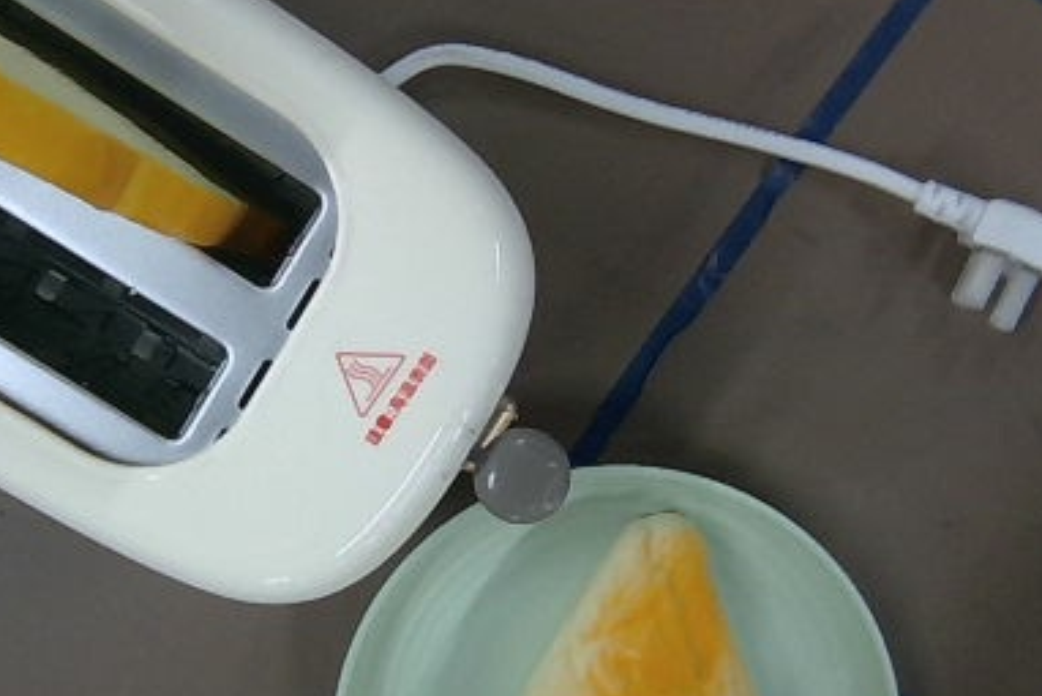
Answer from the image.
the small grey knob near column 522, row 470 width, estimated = 2.3 cm.
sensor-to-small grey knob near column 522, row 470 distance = 30.9 cm.
